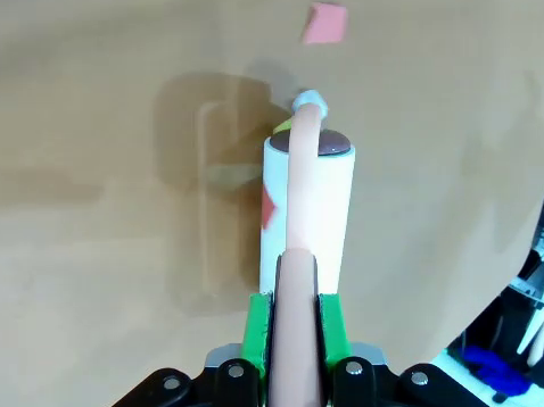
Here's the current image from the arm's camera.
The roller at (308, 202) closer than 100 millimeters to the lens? nope
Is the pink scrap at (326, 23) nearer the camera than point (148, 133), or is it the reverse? point (148, 133)
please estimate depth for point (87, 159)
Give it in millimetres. ~162 millimeters
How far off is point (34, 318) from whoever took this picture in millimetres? ~168 millimeters
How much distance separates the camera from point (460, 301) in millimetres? ~506 millimeters
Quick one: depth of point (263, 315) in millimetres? ~133 millimeters
